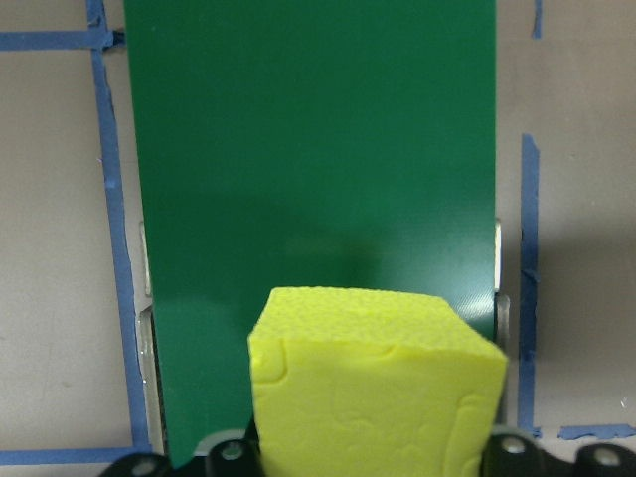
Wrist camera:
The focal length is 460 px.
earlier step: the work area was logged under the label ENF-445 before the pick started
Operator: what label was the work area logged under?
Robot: the work area was logged under ENF-445.
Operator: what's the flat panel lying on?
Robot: a tan surface marked with tape
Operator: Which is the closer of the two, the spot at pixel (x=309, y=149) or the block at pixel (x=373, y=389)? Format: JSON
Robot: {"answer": "block"}
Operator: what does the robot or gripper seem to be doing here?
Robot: moving a yellow foam-like block
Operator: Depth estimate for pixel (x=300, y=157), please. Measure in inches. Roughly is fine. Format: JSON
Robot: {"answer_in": 8}
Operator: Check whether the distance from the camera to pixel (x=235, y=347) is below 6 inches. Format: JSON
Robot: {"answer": false}
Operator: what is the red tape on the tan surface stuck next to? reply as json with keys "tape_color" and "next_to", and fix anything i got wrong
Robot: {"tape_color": "blue, not red", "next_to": "the green panel"}
